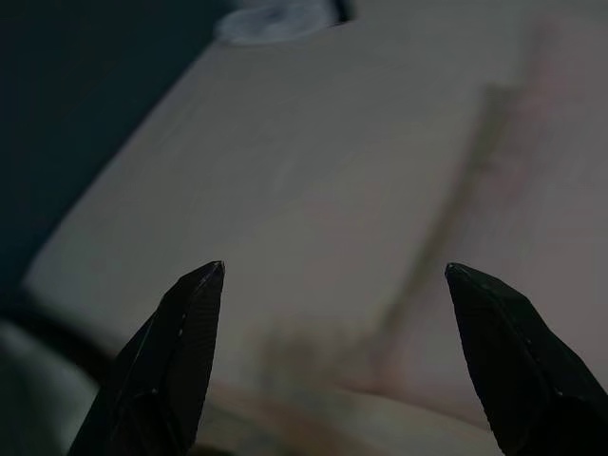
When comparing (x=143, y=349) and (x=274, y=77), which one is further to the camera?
(x=274, y=77)

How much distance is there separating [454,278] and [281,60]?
2.676 feet

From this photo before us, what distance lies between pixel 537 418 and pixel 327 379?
1.076ft

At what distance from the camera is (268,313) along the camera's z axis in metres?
0.445

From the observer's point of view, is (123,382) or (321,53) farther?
(321,53)

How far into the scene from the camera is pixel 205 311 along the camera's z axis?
0.095 m

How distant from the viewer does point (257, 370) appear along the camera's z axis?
40.8 cm

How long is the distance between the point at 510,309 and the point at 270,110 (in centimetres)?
72.8

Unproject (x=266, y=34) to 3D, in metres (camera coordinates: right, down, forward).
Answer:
(-0.086, -0.449, 0.916)

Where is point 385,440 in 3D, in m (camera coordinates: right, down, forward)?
(0.069, 0.181, 0.330)

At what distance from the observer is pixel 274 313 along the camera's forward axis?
44.4 cm

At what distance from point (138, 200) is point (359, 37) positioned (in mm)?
556

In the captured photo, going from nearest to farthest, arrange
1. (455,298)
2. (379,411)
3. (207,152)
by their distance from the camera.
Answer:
(455,298) → (379,411) → (207,152)

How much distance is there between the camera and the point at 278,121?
2.442 feet

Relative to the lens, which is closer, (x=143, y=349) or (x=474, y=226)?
(x=143, y=349)

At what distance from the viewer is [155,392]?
0.067 metres

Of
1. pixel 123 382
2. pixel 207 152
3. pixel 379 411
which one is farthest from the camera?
pixel 207 152

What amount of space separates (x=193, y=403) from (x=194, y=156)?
2.406ft

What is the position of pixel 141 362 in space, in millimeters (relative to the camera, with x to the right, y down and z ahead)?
(-30, 25, 73)

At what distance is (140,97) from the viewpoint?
858mm

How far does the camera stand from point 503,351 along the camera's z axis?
8.3 centimetres

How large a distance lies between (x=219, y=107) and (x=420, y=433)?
69.6 cm

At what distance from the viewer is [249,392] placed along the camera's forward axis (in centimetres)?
40.1
